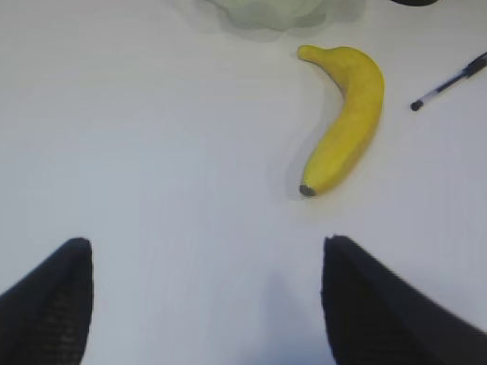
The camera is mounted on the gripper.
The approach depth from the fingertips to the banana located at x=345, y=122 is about 0.293 metres.
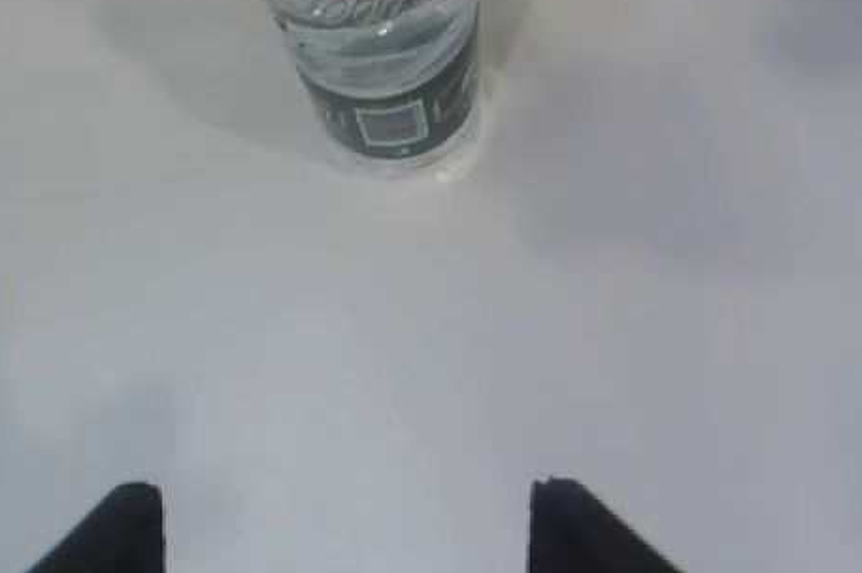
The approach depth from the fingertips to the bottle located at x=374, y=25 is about 0.150 metres.
